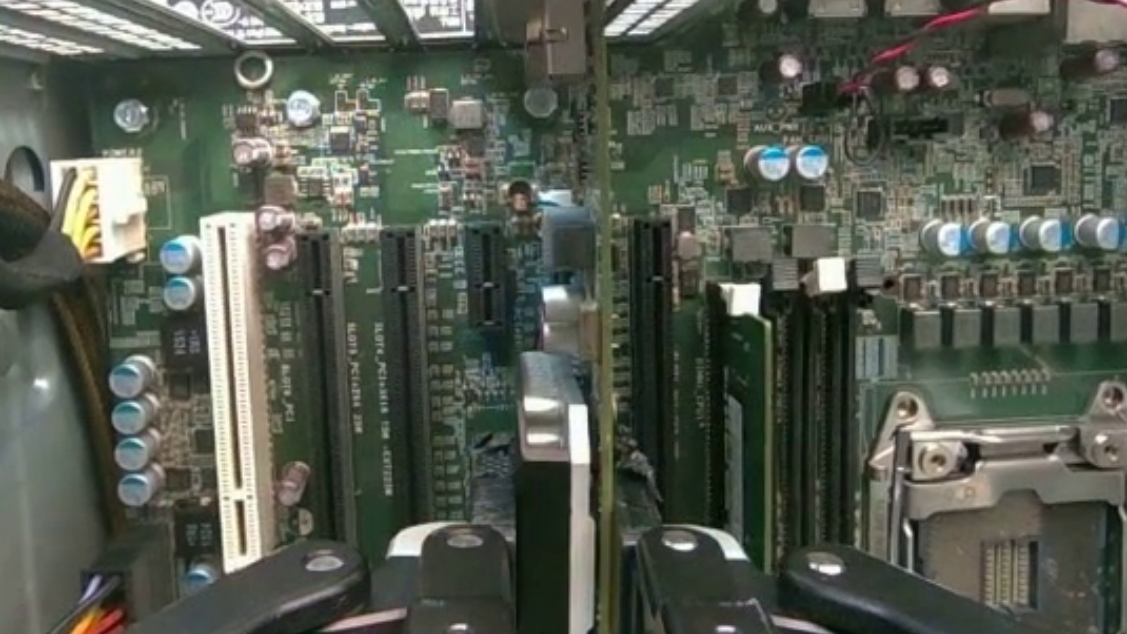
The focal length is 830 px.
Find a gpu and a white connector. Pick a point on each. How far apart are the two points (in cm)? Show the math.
Gpu: pixel (555, 517), depth ≈ 11.9 cm
White connector: pixel (95, 211), depth ≈ 18.0 cm
Difference across the image ≈ 10.7 cm
Depth difference = 18.0 − 11.9 = 6.1 cm
Total distance = √(difference across the image² + depth difference²) = √(10.7² + 6.1²) = 12.3 cm
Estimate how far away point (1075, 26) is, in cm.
18.0
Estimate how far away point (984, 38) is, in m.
0.205
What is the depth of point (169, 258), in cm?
19.8
